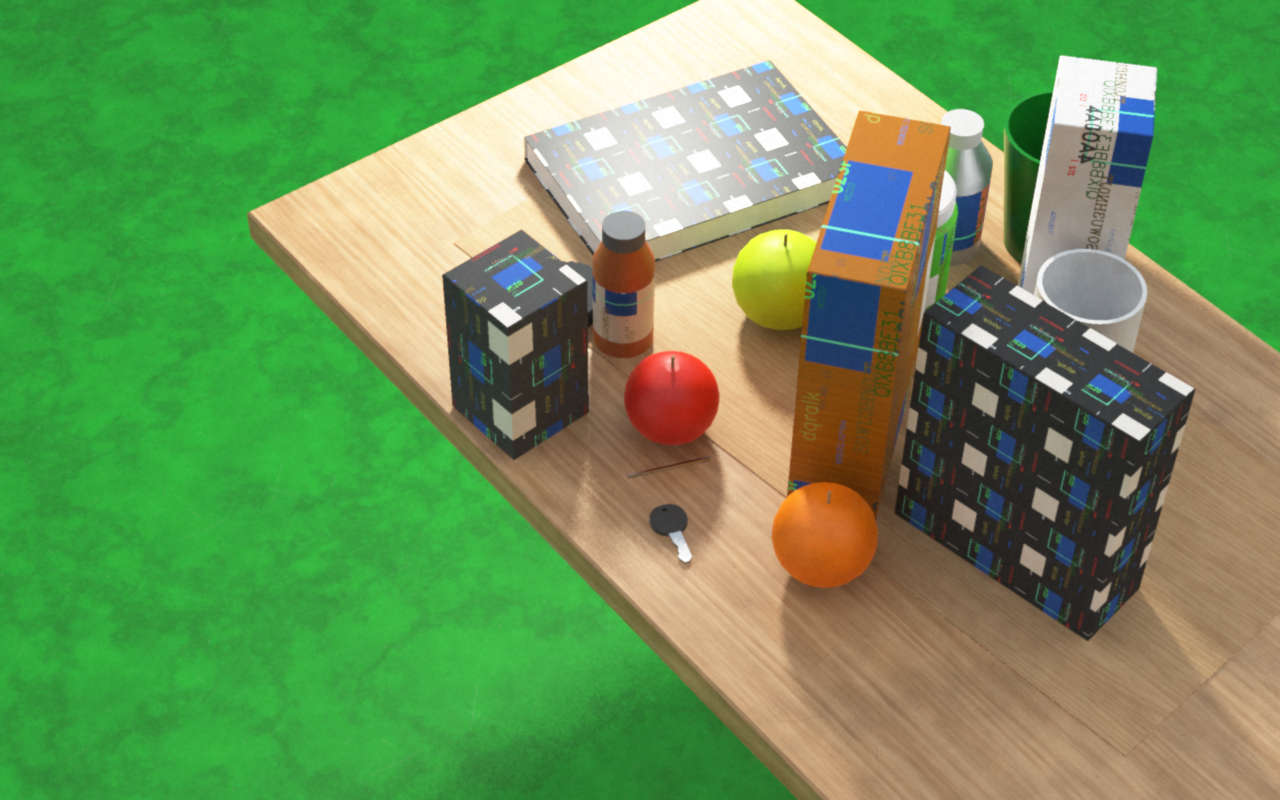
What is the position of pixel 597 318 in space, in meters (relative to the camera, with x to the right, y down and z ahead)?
(-0.030, -0.058, 1.532)

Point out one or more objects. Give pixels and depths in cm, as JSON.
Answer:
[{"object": "bottle", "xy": [623, 287], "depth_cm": 149.6}]

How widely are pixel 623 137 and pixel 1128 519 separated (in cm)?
55.8

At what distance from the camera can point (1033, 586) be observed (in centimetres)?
138.4

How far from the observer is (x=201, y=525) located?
7.444ft

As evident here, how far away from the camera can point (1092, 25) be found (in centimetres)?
288.0

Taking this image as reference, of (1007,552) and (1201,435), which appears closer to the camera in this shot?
(1007,552)

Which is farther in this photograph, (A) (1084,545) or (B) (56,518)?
(B) (56,518)

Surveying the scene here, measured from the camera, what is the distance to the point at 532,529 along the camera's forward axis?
7.445ft

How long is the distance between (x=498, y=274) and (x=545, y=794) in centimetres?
77.2

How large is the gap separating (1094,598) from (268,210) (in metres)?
0.699

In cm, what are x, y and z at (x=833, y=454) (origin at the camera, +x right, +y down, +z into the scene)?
(12.6, 3.5, 140.4)

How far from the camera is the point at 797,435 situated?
1.400m

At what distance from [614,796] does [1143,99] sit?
3.004ft

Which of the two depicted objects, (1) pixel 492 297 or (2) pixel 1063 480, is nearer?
(2) pixel 1063 480

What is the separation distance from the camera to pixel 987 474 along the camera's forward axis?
135.4 centimetres

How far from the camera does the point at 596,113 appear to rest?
5.703 ft

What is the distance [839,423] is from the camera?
138.2cm
